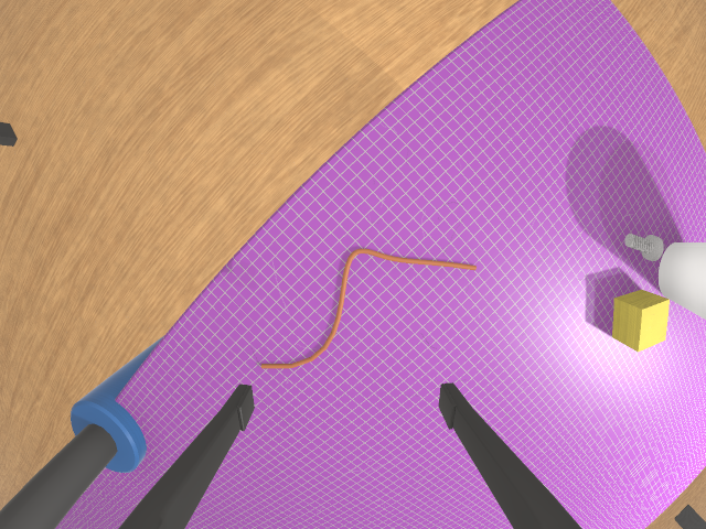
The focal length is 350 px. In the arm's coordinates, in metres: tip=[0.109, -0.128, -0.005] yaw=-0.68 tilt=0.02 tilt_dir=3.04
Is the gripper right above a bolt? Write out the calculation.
Bolt: at (648, 246)
Spot straight below the gripper: (348, 332)
Offset right in the image ≈ 0.257 m
Offset up in the image ≈ 0.068 m
Image right, in the arm's axes = (cos(yaw), sin(yaw)) = (cos(-0.68), sin(-0.68)) = (0.778, -0.629)
Image up, in the arm's axes = (-sin(yaw), cos(yaw)) = (0.629, 0.778)
Move = offset right * image right + offset up * image up = 0.257 * (0.778, -0.629) + 0.068 * (0.629, 0.778) = (0.243, -0.109) m
Goal = tip + move = (0.109, -0.128) + (0.243, -0.109) = (0.352, -0.237) m
Distance to move = sqrt(0.243^2 + (-0.109)^2) = 0.266 m
Lined up (within 0.02 m)? 0.266 >= 0.02, so no
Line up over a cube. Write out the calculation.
Cube: at (640, 320)
Spot straight below the gripper: (348, 332)
Offset right in the image ≈ 0.238 m
Offset up in the image ≈ 0.010 m
Image right, in the arm's axes = (cos(yaw), sin(yaw)) = (cos(-0.68), sin(-0.68)) = (0.778, -0.629)
Image up, in the arm's axes = (-sin(yaw), cos(yaw)) = (0.629, 0.778)
Move = offset right * image right + offset up * image up = 0.238 * (0.778, -0.629) + 0.010 * (0.629, 0.778) = (0.191, -0.142) m
Goal = tip + move = (0.109, -0.128) + (0.191, -0.142) = (0.300, -0.270) m
Distance to move = sqrt(0.191^2 + (-0.142)^2) = 0.238 m
Lined up before the move (within 0.02 m)? 0.238 >= 0.02, so no
